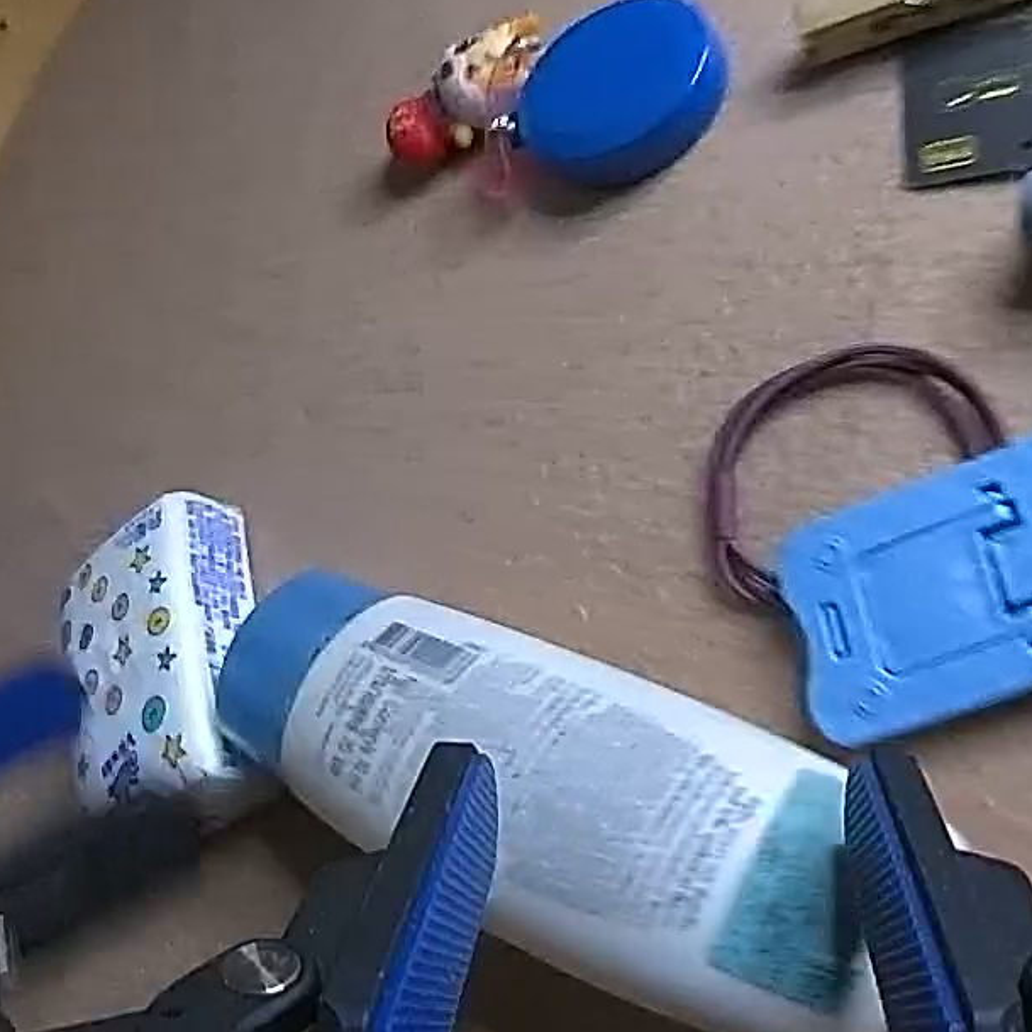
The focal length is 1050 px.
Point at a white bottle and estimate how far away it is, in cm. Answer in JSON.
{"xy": [665, 836], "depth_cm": 12.1}
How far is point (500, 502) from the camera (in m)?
0.213
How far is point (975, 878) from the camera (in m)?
0.092
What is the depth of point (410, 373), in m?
0.239
